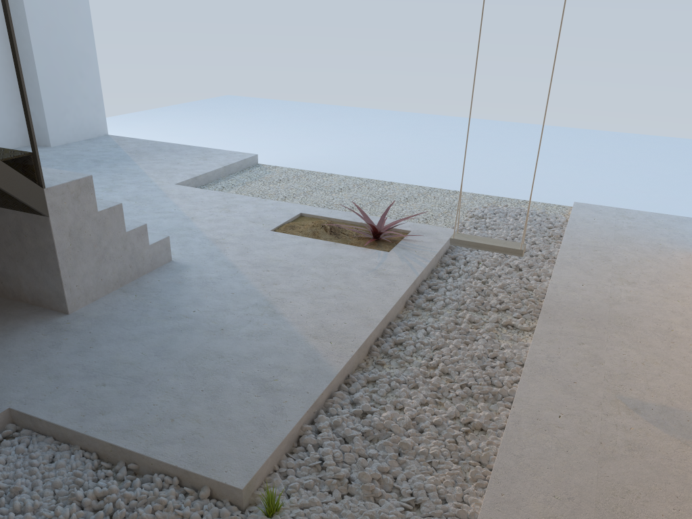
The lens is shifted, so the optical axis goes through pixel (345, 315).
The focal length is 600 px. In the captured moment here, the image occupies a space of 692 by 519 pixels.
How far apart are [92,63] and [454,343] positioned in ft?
21.8

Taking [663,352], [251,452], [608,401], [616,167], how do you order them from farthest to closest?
[616,167] > [663,352] > [608,401] > [251,452]

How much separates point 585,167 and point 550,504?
968cm

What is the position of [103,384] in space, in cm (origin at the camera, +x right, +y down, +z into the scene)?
(-114, 32, 281)

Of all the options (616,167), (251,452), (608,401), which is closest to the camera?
(251,452)

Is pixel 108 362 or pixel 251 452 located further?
pixel 108 362

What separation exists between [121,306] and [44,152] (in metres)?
4.54

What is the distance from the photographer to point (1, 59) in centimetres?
678

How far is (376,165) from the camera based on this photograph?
10.2 meters

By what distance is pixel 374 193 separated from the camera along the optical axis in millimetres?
6311

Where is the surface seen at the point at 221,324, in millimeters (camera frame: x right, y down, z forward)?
(-703, 46, 3380)

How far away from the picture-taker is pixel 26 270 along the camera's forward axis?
3.41 meters

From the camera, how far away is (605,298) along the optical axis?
4.00 meters

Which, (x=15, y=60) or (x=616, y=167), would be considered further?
(x=616, y=167)

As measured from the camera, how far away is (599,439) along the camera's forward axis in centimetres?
266

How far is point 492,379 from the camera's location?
10.2ft

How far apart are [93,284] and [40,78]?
15.6 feet

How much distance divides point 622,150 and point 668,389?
10636 mm

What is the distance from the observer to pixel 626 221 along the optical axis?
5532 mm

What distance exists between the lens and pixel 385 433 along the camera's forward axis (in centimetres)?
268

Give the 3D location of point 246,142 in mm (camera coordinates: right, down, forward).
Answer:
(-1948, -3393, 11658)

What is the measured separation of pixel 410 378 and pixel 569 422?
79 cm
